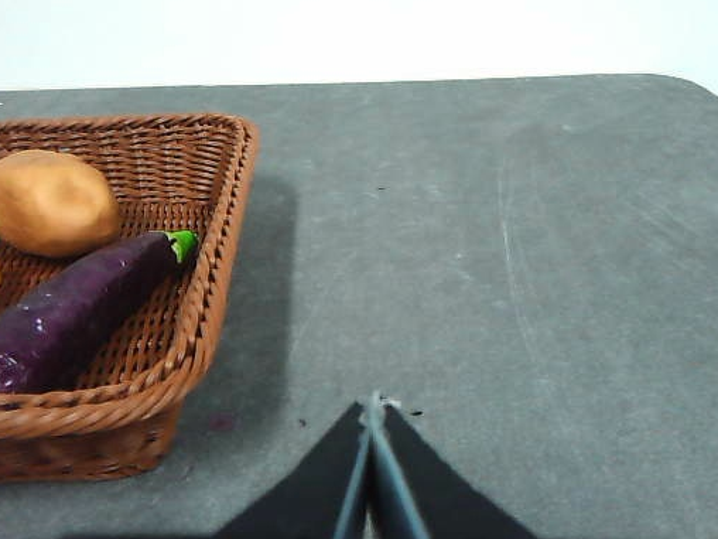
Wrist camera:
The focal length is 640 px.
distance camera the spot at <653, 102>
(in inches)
It's roughly 25.6 in from the lens.
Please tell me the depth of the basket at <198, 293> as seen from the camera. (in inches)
Around 10.2 in.
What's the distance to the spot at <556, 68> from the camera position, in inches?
It's about 28.8 in away.
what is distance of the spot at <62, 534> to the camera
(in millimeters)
It's roughly 241 mm from the lens.
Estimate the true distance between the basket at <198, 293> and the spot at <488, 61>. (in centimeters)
Just about 56.3 cm.
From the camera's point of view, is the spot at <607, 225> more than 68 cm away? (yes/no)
No.
